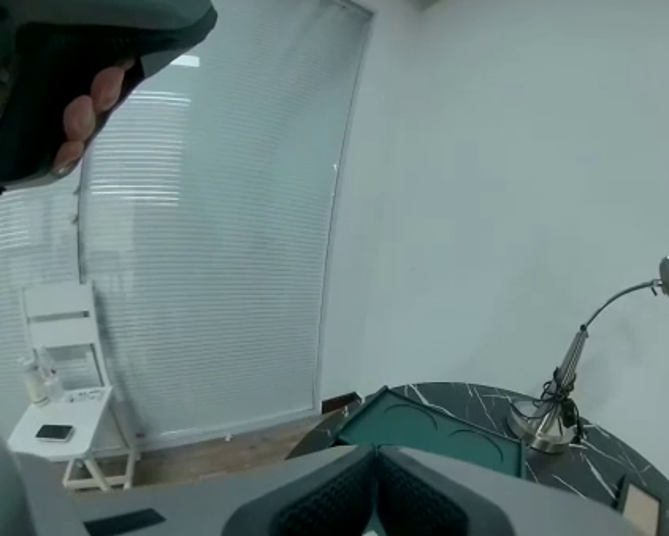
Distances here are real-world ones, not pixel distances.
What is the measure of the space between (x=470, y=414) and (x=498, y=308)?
474 mm

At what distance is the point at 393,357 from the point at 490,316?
0.59 metres

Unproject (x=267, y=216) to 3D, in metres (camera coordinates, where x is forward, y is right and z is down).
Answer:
(1.072, -0.295, -0.228)

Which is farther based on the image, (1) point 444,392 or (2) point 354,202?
(2) point 354,202

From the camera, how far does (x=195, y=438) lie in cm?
97.0

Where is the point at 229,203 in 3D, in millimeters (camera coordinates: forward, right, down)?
(992, -435, -272)

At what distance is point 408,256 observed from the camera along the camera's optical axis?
1.12 meters

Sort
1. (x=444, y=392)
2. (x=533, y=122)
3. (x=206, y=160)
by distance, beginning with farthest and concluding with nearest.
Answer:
(x=206, y=160) > (x=533, y=122) > (x=444, y=392)

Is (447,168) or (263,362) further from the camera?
(263,362)

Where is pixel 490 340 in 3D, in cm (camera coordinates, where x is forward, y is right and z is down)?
(72.0, 56.7, 24.6)

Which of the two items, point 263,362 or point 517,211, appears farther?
point 263,362

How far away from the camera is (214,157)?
0.93 meters

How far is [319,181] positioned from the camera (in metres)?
1.15

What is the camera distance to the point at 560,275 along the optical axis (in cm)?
53.5

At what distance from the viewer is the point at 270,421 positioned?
1187 mm

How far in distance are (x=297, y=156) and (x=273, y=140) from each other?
12.3 cm

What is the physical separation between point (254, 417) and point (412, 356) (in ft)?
3.10

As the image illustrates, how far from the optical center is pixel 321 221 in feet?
3.91

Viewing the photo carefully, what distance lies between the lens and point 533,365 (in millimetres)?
569

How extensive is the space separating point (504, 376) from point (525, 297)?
0.30 m

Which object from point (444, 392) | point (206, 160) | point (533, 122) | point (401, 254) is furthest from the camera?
point (401, 254)

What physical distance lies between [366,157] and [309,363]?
3.790 ft

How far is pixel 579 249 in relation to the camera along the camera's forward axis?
0.49 metres
